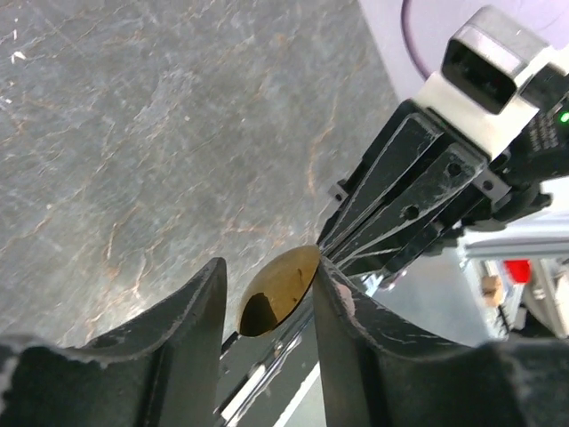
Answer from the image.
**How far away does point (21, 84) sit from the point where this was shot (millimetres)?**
310 millimetres.

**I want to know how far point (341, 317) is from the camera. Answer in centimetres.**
8.7 centimetres.

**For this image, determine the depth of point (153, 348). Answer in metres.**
0.064 metres.

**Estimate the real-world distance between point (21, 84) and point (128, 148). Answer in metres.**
0.099 metres.

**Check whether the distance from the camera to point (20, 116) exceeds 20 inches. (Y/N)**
N.

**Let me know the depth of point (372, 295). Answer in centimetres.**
61.0 centimetres.

